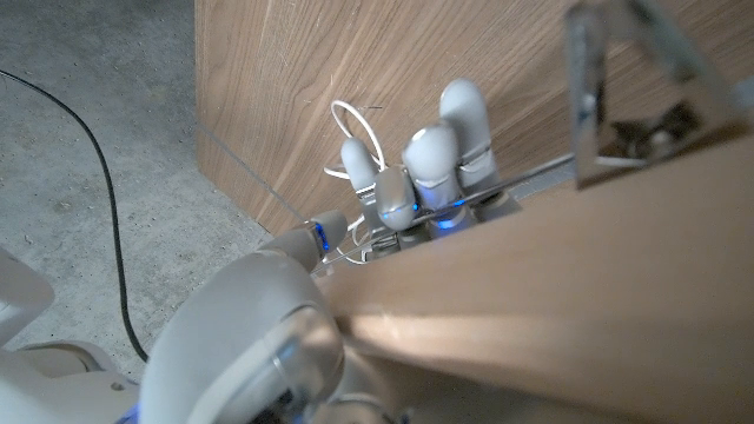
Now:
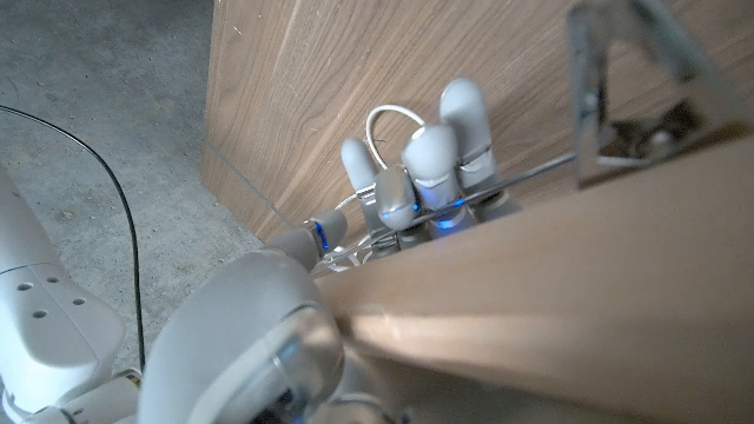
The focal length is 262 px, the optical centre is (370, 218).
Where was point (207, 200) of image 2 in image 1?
[206, 187]
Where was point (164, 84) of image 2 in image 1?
[155, 69]
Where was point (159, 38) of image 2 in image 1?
[147, 21]
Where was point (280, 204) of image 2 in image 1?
[279, 186]
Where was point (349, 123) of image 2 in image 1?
[342, 90]
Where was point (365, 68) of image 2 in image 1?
[356, 26]
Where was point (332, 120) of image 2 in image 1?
[325, 89]
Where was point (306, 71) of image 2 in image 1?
[295, 35]
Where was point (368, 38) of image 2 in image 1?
out of view
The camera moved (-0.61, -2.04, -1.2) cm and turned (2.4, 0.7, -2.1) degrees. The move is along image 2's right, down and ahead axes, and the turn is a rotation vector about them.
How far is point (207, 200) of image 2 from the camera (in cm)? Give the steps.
In image 1: (206, 187)
Lens distortion: small
With the camera's turn undone = (206, 187) rotated by (-2.4, -0.7, 2.1) degrees = (203, 192)
Parallax in y = 192 - 200 = -8 px, too small to triangulate
Depth by eye ≈ 78.4 cm
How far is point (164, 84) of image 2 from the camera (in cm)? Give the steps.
In image 1: (155, 69)
Lens distortion: small, but non-square pixels can throw off triangulation
Depth by eye ≈ 81.0 cm
